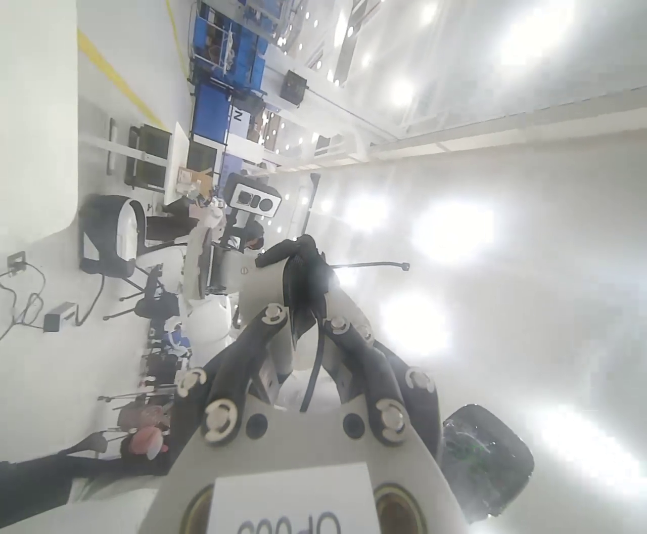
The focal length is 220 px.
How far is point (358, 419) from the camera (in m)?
0.063
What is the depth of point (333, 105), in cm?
515.2
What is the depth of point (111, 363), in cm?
264.0
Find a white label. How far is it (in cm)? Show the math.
Pixel: (331, 499)
Endpoints: (213, 498), (373, 498)
Span in pixels = 373 - 213 = 160 px
Real span ≈ 3.4 cm
Depth = focal length * real span / span in pixels = 220 * 3.4 / 160 = 4.7 cm
